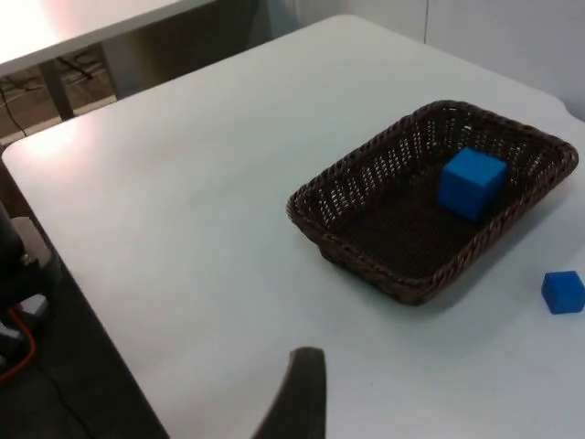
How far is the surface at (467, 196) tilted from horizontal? 90°
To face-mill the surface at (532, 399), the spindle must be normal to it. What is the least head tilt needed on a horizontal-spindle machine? 90°
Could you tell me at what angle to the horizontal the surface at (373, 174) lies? 76°
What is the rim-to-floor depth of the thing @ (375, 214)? 6.1 centimetres
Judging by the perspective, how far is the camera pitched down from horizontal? 41°
